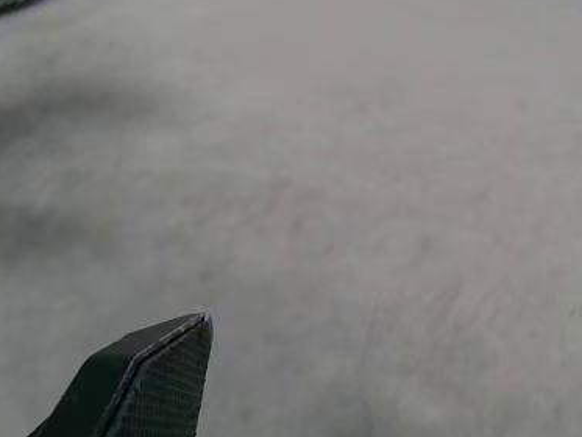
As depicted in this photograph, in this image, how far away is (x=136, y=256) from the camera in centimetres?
21.3

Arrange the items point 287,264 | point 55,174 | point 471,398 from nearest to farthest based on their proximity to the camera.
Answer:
point 471,398, point 287,264, point 55,174

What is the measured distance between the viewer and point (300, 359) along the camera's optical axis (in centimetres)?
17.5

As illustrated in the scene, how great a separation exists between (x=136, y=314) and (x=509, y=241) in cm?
12.2

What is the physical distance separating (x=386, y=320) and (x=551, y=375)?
0.05m

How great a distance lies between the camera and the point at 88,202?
237 mm

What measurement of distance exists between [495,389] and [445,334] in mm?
22

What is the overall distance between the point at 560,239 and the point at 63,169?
18.9 centimetres

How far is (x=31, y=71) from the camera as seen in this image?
0.31 metres

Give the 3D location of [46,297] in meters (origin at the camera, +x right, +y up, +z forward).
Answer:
(-0.078, -0.026, 0.203)

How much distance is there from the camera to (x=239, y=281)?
20.0 centimetres

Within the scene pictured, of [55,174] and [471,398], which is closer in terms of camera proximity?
[471,398]

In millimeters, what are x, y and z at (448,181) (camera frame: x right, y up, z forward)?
(58, 13, 224)

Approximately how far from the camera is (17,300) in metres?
0.20

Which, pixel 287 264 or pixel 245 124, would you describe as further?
pixel 245 124

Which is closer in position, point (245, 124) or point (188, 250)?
point (188, 250)

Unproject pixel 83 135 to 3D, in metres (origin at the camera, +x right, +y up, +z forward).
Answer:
(-0.086, 0.034, 0.270)

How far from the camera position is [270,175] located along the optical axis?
0.783 ft

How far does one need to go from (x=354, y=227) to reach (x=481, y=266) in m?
0.05

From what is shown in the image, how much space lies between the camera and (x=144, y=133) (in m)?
0.27

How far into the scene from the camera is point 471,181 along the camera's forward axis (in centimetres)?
22.3

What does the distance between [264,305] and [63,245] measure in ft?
0.26

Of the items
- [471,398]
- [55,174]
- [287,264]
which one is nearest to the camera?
[471,398]
